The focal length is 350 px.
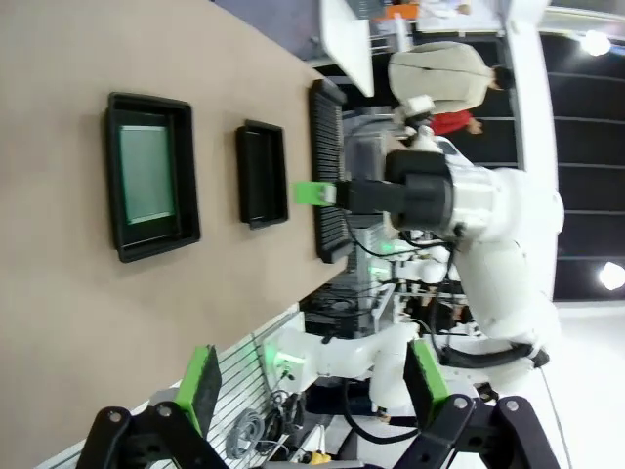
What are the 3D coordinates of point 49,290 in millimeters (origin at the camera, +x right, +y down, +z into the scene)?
(-267, 52, 284)

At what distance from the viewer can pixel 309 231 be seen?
88.2cm

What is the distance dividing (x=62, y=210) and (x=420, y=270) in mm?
1949

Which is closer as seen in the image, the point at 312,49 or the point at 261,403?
the point at 261,403

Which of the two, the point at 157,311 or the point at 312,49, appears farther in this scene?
the point at 312,49

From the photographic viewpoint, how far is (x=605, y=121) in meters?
3.612

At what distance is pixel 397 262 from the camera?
7.069 ft

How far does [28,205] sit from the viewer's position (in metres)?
0.261

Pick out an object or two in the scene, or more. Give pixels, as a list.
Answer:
- long black ribbed rack [331,176]

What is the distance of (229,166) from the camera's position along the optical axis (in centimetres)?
57.4

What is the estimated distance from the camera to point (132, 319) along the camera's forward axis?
390mm

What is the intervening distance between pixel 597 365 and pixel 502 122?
353.2 centimetres

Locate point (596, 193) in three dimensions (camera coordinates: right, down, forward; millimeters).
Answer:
(4134, -661, 3922)

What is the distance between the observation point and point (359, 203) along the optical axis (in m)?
0.346

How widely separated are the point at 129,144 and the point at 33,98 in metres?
0.141

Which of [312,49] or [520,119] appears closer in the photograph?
[312,49]

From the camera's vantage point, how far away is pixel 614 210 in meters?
3.822

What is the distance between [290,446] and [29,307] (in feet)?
3.349
